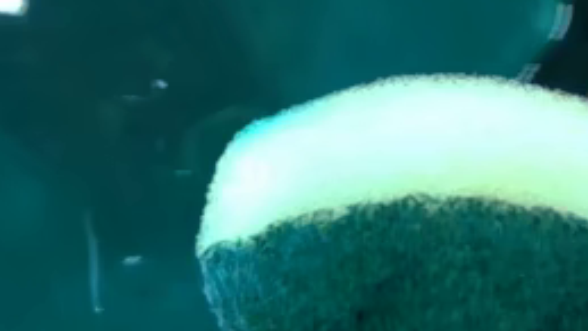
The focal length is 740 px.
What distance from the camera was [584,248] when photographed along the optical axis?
0.219 ft

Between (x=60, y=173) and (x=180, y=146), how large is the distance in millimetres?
33

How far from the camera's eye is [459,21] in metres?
0.231

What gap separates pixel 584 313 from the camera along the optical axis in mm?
71

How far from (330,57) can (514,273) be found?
163 mm

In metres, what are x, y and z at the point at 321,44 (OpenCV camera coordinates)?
(0.009, -0.037, 0.226)

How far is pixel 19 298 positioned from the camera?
0.219 meters

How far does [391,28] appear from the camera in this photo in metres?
0.228

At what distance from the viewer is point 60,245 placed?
21.9 centimetres

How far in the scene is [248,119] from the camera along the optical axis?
22.3cm

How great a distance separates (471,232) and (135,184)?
0.166 m

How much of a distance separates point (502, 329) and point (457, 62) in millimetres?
168

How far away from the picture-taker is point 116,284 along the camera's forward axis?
22.2 centimetres

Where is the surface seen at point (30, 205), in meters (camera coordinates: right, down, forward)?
(-0.071, 0.011, 0.217)

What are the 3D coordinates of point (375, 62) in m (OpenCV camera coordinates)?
(0.026, -0.032, 0.228)

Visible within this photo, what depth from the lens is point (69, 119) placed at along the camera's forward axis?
0.218m
